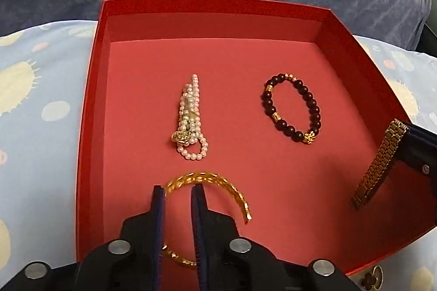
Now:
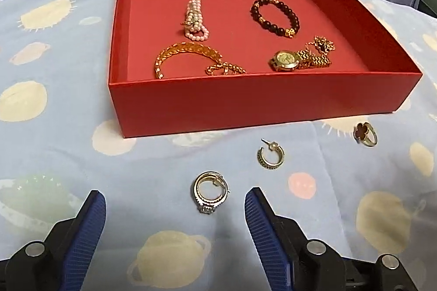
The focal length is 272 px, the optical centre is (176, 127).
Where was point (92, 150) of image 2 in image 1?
out of view
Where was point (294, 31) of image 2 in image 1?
[314, 134]
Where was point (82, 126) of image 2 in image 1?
out of view
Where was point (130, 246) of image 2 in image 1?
out of view
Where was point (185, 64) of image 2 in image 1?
[175, 204]
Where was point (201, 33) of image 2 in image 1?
[199, 147]
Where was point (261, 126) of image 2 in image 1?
out of view
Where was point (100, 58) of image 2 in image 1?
[68, 186]
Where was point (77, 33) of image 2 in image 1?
[38, 133]
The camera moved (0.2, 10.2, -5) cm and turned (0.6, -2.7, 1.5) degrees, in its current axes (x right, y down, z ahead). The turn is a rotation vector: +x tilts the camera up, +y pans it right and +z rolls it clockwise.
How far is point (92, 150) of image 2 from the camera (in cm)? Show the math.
Match in image 1: out of view, so can't triangulate
Depth by eye ≈ 16.8 cm
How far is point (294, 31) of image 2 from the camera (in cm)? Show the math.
Match in image 1: (314, 134)
Lens distortion: too large to triangulate
Depth by eye ≈ 24.6 cm
